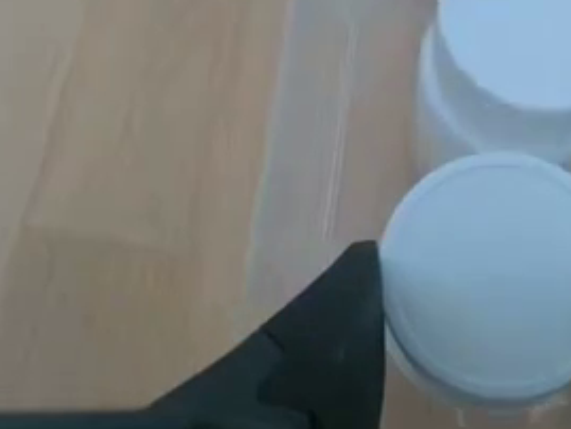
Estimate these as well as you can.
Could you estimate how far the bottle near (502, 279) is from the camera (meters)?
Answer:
That's 0.094 m.
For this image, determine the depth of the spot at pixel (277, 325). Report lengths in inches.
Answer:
Close to 3.2 in.
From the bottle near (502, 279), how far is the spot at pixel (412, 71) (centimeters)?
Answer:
10.2 cm or so.
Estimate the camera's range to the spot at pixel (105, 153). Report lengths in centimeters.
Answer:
The depth is 19.0 cm.
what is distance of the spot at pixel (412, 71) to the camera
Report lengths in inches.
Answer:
That's 7.2 in.
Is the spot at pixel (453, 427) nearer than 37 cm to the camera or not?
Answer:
yes
